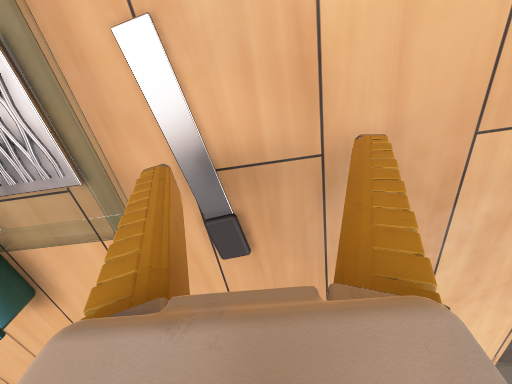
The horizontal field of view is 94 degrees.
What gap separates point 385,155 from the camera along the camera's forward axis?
119 millimetres

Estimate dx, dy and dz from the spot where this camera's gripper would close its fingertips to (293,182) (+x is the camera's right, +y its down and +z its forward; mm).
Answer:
(31, 8, 52)

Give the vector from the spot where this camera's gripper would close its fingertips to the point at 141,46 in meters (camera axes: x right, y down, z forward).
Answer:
(-0.082, -0.084, -0.001)

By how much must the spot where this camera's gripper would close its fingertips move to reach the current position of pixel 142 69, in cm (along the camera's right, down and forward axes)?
(-8.5, -7.2, 0.6)

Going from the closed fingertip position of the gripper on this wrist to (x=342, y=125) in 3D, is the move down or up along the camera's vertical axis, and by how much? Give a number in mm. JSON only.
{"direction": "up", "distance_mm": 37}

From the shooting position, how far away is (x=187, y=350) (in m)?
0.043

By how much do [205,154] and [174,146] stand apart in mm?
26

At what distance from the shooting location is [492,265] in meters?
0.264

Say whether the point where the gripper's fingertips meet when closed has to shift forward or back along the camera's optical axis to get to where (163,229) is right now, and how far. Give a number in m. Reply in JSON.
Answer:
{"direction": "back", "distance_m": 0.067}

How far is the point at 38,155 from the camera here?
20.5cm

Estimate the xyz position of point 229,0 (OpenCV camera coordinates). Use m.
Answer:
(-0.017, -0.123, 0.154)

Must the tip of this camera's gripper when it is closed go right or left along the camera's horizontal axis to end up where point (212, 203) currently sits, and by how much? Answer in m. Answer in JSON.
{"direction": "left", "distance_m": 0.045}

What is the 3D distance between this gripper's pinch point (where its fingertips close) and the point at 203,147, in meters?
0.062

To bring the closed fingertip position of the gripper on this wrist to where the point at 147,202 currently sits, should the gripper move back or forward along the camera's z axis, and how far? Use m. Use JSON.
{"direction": "back", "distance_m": 0.049}

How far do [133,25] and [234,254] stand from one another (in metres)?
0.209

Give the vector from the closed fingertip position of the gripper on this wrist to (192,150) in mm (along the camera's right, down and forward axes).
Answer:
(-57, -19, 36)

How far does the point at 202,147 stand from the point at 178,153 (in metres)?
0.022

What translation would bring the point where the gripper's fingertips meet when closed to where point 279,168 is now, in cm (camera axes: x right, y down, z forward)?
(1.7, -0.4, 4.5)

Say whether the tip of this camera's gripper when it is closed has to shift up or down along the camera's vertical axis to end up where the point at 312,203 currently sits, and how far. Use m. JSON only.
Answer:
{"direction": "down", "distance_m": 0.027}

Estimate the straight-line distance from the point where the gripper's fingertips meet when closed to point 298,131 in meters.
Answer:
0.053
